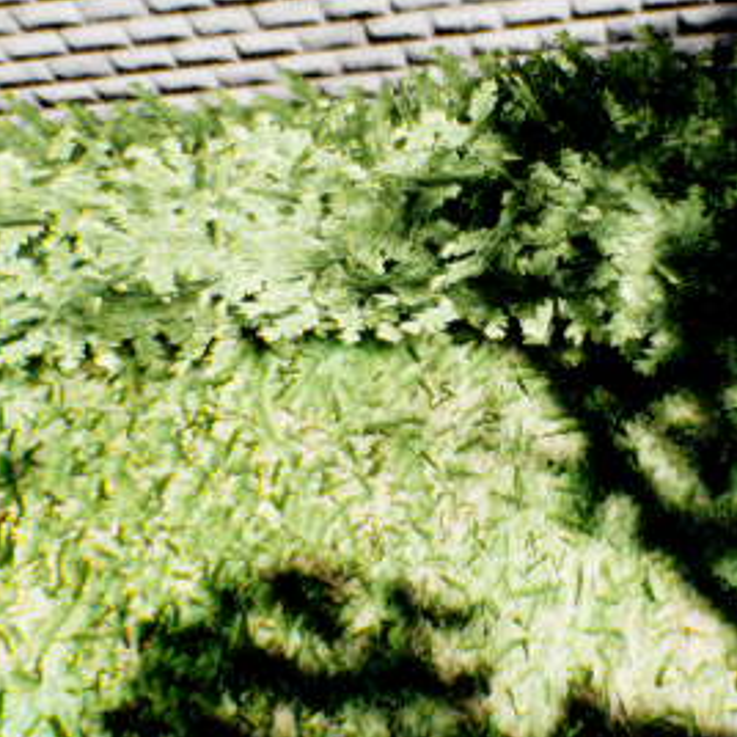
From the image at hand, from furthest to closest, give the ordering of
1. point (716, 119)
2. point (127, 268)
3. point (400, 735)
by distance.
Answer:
point (127, 268), point (400, 735), point (716, 119)

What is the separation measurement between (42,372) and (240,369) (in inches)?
40.0

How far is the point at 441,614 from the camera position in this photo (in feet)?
10.5

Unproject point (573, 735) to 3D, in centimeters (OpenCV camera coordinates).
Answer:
(67, 116, 283)

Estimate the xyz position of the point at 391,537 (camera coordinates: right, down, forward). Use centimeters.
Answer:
(12, 61, 332)

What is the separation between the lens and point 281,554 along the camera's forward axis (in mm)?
3444

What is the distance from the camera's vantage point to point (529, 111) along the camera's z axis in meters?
2.93

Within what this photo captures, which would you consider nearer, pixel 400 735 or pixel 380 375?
pixel 400 735

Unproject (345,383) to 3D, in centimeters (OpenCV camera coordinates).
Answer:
(-6, 5, 346)

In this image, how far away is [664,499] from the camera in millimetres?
2967

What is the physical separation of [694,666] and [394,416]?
1420mm

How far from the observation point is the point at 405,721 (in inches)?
125

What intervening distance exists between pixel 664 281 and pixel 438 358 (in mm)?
985

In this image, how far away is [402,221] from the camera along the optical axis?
9.96 ft

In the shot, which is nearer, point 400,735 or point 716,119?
point 716,119

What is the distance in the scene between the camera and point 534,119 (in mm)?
2951

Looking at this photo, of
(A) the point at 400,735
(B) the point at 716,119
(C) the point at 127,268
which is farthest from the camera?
(C) the point at 127,268

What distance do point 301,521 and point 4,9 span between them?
218 centimetres

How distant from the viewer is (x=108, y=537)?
12.3 ft

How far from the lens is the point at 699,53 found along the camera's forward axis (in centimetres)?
295

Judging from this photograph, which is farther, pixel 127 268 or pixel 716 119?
pixel 127 268

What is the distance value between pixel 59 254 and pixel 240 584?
1.35 m

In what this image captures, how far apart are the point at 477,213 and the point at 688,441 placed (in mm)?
1126
